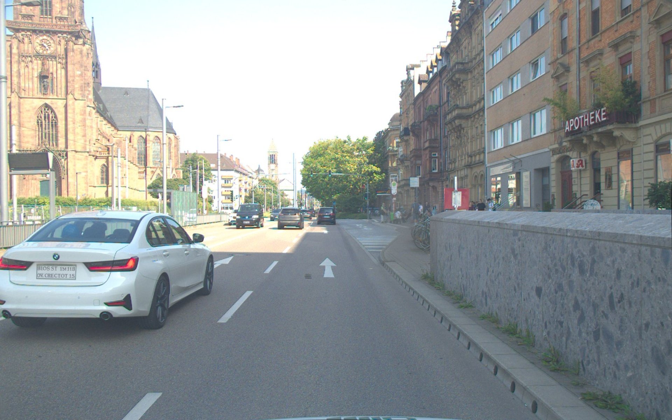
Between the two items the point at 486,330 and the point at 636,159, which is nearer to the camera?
the point at 486,330

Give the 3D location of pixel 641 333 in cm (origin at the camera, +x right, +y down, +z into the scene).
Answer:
(212, 85, 399)

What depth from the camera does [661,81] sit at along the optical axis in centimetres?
2225

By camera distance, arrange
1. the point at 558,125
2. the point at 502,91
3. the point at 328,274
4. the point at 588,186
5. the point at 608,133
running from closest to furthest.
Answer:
the point at 328,274 → the point at 608,133 → the point at 588,186 → the point at 558,125 → the point at 502,91

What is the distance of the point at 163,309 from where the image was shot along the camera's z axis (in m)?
7.33

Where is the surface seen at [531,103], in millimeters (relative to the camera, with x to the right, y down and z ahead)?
(12130, -6297, 36105)

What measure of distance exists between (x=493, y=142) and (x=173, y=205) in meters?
25.3

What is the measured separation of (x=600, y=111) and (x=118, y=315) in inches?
943

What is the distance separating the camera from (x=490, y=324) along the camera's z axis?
7.07 metres

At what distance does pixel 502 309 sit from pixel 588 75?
67.1 feet

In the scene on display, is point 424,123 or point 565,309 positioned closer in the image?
point 565,309

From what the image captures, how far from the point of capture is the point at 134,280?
244 inches

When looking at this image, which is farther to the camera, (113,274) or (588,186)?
(588,186)

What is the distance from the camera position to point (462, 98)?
53907 millimetres

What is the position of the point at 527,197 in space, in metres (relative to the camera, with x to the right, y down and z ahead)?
(12.19, -0.57, 37.10)

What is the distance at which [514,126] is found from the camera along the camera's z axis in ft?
134

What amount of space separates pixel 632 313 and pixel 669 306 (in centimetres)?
45

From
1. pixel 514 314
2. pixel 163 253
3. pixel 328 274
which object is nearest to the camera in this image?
pixel 514 314

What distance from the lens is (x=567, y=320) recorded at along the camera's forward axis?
204 inches

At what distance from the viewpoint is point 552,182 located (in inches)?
1283

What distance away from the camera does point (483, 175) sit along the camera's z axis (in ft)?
155

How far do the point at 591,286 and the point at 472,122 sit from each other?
47.5m

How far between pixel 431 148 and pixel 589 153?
36067 mm
